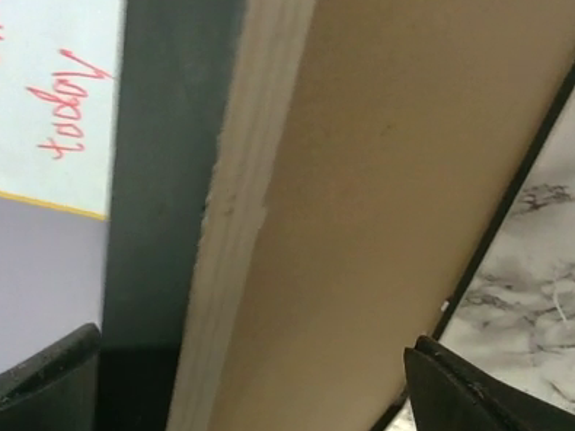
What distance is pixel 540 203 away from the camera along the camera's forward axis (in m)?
0.376

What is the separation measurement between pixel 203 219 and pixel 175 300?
0.70 inches

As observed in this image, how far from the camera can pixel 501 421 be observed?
0.085m

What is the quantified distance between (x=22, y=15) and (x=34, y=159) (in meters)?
0.147

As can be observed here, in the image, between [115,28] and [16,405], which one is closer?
[16,405]

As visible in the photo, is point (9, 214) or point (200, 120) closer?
point (200, 120)

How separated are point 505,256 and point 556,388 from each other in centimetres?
10.0

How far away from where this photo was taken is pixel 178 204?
95mm

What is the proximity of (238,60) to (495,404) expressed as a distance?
0.224 feet

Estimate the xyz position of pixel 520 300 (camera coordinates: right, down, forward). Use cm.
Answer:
(16.4, 6.0, 39.9)

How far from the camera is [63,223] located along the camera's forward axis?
73.4 cm

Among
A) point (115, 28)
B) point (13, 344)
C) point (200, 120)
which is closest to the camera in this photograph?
point (200, 120)

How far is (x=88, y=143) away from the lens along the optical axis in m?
0.576

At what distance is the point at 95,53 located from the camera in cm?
51.8

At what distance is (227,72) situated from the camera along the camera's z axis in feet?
0.277

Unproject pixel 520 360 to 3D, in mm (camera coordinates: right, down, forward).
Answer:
(170, 105, 407)

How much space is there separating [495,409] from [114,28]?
494 mm

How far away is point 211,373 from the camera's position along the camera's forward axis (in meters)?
0.121

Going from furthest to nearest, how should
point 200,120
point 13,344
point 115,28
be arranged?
point 13,344
point 115,28
point 200,120

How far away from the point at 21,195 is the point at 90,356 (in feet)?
1.763

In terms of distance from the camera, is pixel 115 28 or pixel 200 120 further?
pixel 115 28

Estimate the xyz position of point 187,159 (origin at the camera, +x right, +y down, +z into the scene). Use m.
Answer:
(-0.016, -0.009, 0.091)

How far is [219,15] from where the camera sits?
82 millimetres
